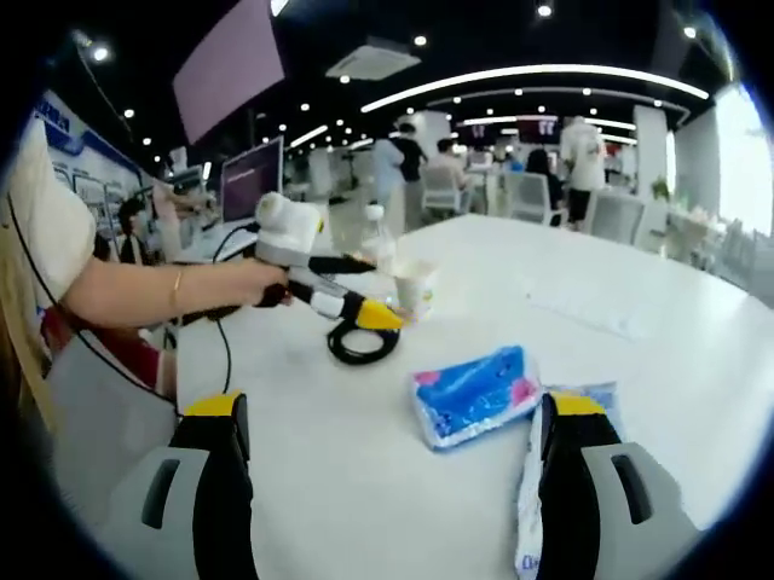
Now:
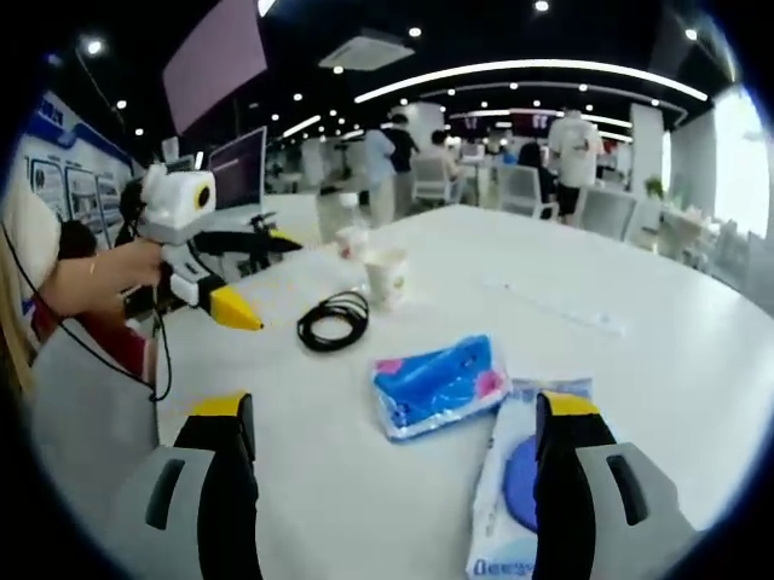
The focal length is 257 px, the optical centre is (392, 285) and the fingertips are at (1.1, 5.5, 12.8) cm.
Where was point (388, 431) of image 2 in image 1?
[431, 442]
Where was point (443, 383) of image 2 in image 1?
[481, 393]
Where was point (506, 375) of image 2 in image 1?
[539, 383]
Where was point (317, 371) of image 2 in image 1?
[351, 385]
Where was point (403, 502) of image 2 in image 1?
[450, 508]
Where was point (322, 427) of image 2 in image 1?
[363, 440]
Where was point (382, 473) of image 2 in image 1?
[428, 482]
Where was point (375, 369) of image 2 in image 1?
[415, 381]
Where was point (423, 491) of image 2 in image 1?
[468, 498]
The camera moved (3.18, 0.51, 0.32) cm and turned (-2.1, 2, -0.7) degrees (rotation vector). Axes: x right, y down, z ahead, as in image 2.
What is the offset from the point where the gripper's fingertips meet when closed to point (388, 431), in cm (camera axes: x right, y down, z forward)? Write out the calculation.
Match in image 1: (431, 442)
Lens distortion: too large to triangulate
Estimated depth ≈ 21.3 cm
Right of the camera ≈ -0.3 cm
Down from the camera ≈ 13.8 cm
From the fingertips = (right, down, depth) - fingertips = (-0.3, 13.8, 21.3) - (1.1, 5.5, 12.8) = (-1.4, 8.3, 8.5) cm
Between the fingers? no
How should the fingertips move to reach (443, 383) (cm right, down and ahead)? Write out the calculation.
Match in image 1: (481, 393)
Lens distortion: too large to triangulate
Estimated depth ≈ 24.5 cm
Right of the camera ≈ 5.2 cm
Down from the camera ≈ 10.0 cm
From the fingertips = (right, down, depth) - fingertips = (5.2, 10.0, 24.5) - (1.1, 5.5, 12.8) = (4.1, 4.5, 11.7) cm
Between the fingers? no
